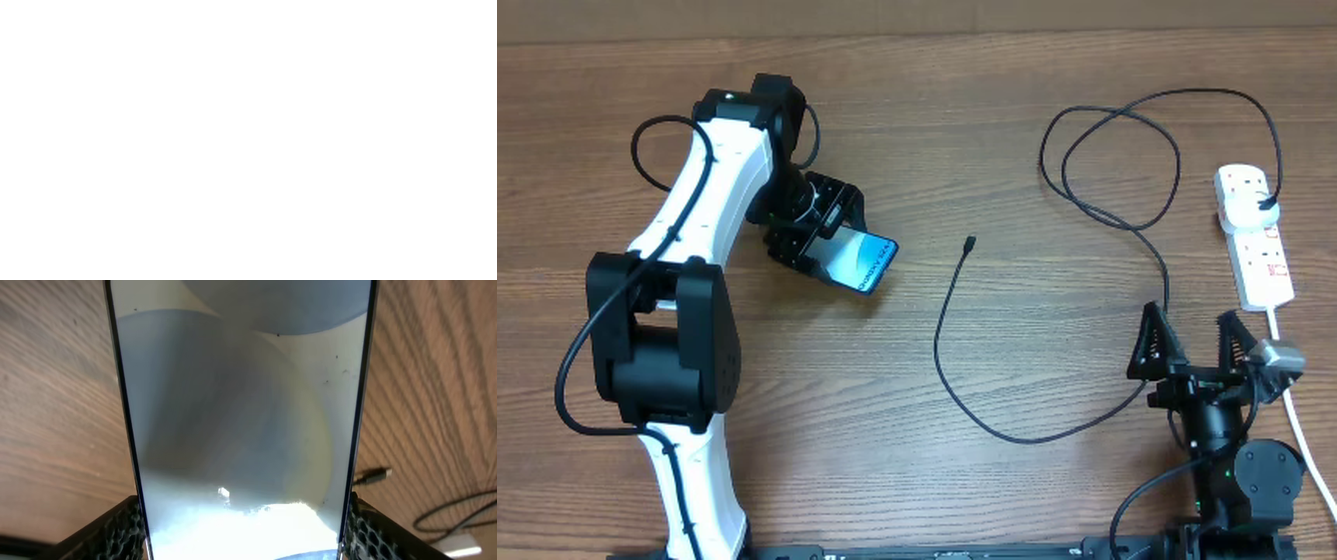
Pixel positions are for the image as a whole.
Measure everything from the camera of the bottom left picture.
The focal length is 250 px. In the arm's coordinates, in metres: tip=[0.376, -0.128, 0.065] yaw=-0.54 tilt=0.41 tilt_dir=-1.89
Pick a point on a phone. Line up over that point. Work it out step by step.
Phone: at (242, 412)
Spot straight below the gripper: (247, 510)
Error right in the image ≈ 0.000 m
Error up in the image ≈ 0.037 m
Image right, in the arm's axes = (cos(yaw), sin(yaw)) = (cos(-0.54), sin(-0.54)) = (0.858, -0.514)
Image up, in the arm's axes = (-sin(yaw), cos(yaw)) = (0.514, 0.858)
Move = error right * image right + error up * image up = 0.000 * (0.858, -0.514) + 0.037 * (0.514, 0.858) = (0.019, 0.032) m
Target = tip + move = (0.376, -0.128) + (0.019, 0.032) = (0.395, -0.096) m
Distance to move = sqrt(0.019^2 + 0.032^2) = 0.037 m
Lined up already (within 0.02 m)? 0.037 >= 0.02, so no
